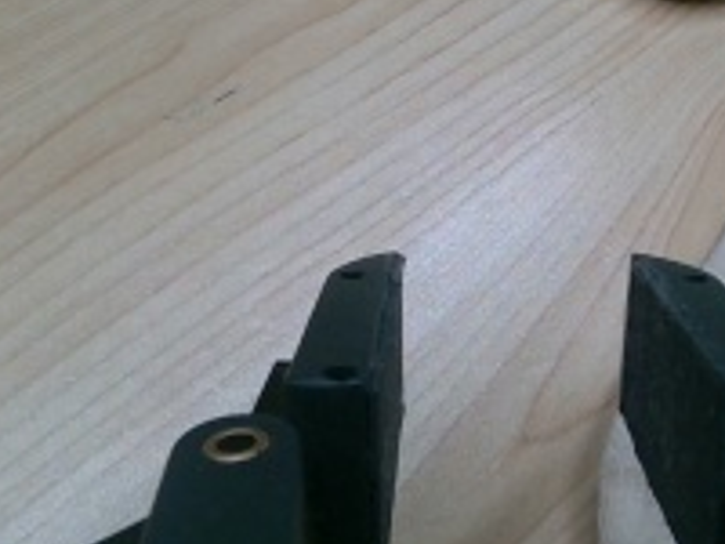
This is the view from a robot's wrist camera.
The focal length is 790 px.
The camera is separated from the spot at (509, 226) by 17.1 cm.
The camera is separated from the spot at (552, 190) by 17.6 cm.
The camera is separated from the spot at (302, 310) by 16.3 cm.
